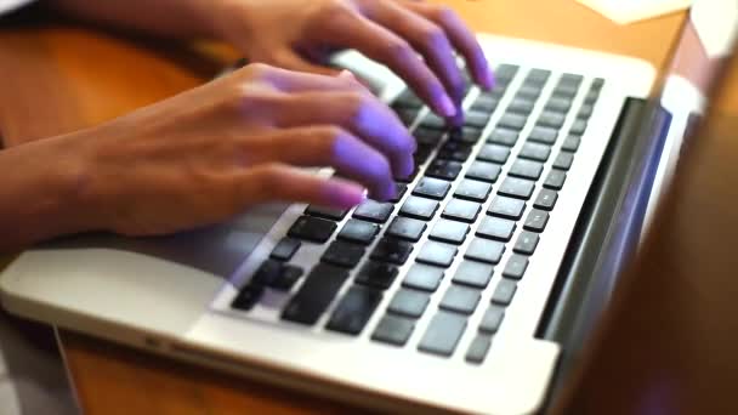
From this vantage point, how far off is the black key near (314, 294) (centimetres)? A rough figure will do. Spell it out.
Sixty-nine centimetres
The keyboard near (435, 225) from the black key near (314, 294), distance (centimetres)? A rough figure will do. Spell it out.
Nine centimetres
